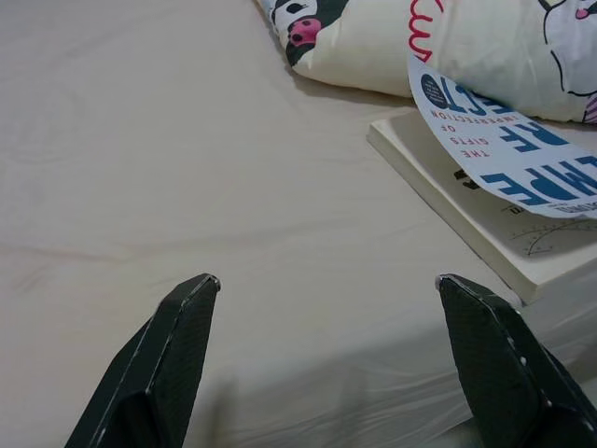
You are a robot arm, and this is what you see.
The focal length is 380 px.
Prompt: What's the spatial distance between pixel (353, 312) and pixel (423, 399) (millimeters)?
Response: 86 millimeters

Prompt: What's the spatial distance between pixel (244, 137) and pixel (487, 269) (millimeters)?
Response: 246 millimeters

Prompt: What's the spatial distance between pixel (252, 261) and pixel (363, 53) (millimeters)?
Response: 240 millimeters

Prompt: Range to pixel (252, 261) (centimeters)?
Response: 27.4 centimeters

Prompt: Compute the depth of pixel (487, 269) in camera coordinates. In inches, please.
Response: 10.1 inches

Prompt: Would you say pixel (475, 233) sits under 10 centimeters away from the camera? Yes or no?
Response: no

